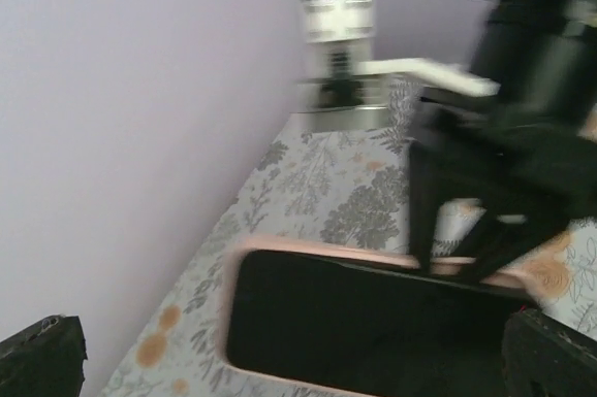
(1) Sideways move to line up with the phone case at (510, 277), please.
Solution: 10.6 centimeters to the right, approximately.
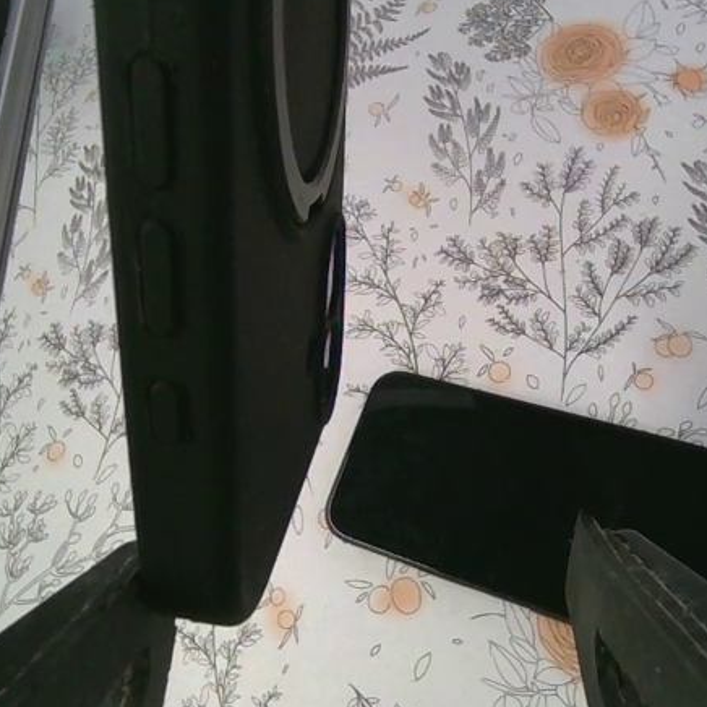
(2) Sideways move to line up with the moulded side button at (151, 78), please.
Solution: 2.2 centimeters to the left, approximately.
